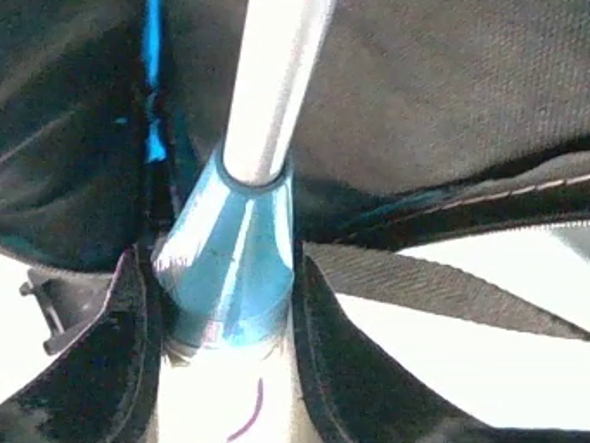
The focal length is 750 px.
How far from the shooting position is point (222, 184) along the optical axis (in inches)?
4.16

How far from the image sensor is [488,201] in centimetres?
15.1

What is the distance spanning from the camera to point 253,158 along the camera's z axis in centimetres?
9.9

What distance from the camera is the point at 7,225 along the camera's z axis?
192 millimetres

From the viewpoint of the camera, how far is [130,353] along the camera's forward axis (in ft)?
0.33

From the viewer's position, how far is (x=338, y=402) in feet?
0.31

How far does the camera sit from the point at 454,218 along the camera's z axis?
0.16 m

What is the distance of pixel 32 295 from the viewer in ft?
1.76
